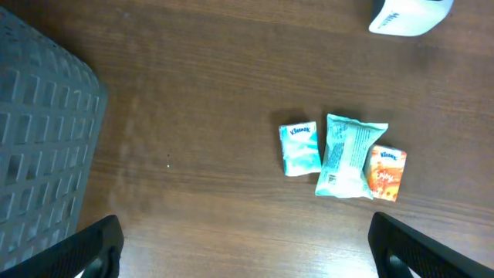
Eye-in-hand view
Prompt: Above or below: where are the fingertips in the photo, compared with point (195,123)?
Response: below

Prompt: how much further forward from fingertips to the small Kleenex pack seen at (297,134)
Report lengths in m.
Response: 0.257

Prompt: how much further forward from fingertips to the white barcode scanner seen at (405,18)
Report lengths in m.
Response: 0.314

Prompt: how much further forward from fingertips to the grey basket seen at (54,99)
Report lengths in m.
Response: 0.172

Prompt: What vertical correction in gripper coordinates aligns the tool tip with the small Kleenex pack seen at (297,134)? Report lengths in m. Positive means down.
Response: 0.080

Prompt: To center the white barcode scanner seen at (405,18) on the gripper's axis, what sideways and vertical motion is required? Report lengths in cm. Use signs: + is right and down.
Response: 21.9, -7.2

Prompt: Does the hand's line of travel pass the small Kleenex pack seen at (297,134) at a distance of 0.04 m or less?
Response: no

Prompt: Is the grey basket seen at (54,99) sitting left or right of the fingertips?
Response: left

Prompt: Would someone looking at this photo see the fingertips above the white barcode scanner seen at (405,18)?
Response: no

